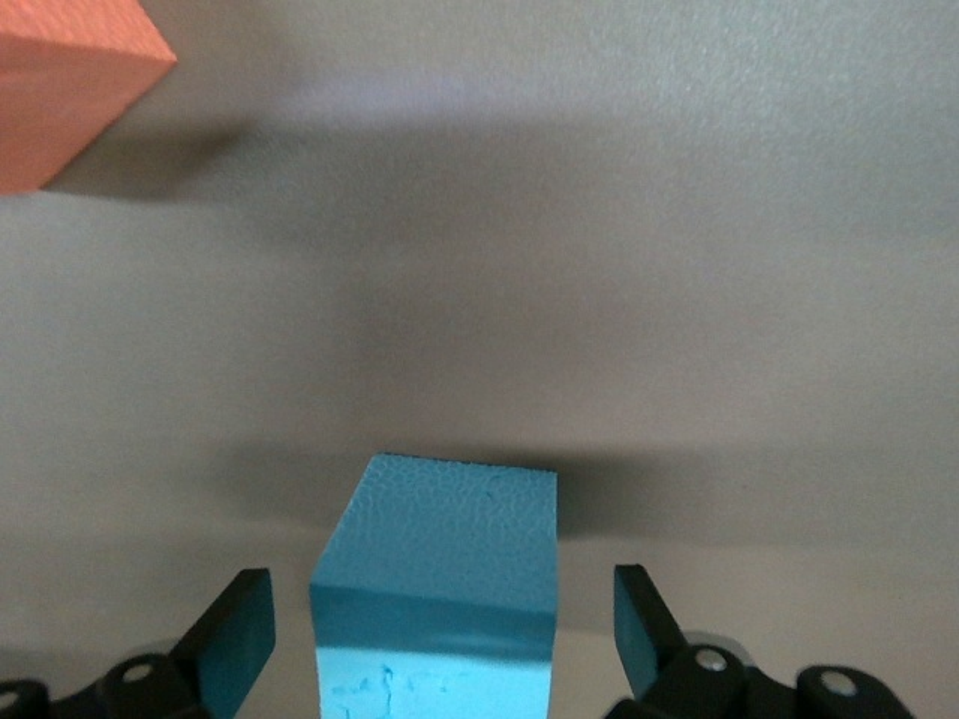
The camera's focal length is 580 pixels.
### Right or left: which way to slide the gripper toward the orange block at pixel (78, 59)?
left

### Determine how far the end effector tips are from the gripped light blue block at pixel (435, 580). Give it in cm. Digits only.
2.5

